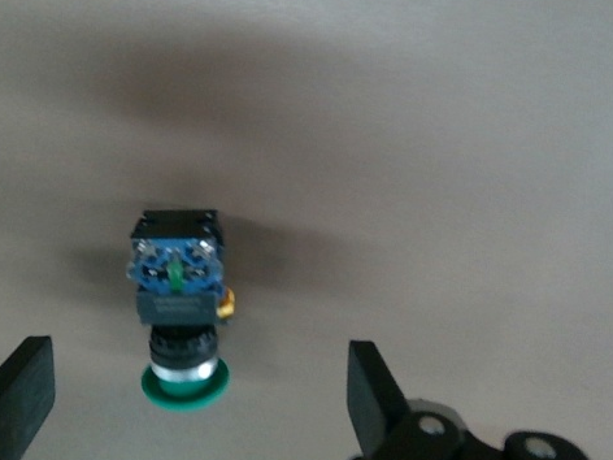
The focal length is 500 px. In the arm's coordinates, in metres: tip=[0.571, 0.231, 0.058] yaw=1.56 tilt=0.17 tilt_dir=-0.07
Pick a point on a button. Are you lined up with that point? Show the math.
Button: at (177, 291)
Going straight down, the gripper lands at: (210, 295)
Gap right in the picture ≈ -0.013 m
Gap up in the picture ≈ 0.002 m
Picture right, in the arm's axes = (cos(yaw), sin(yaw)) = (cos(1.56), sin(1.56)) = (0.011, 1.000)
Picture up, in the arm's axes = (-sin(yaw), cos(yaw)) = (-1.000, 0.011)
Move = gap right · picture right + gap up · picture up = -0.013 · (0.011, 1.000) + 0.002 · (-1.000, 0.011) = (-0.002, -0.013) m
Target = tip + move = (0.571, 0.231) + (-0.002, -0.013) = (0.569, 0.218) m
Length of the move = √((-0.002)² + (-0.013)²) = 0.013 m
Lined up (within 0.02 m)? 0.013 < 0.02, so yes
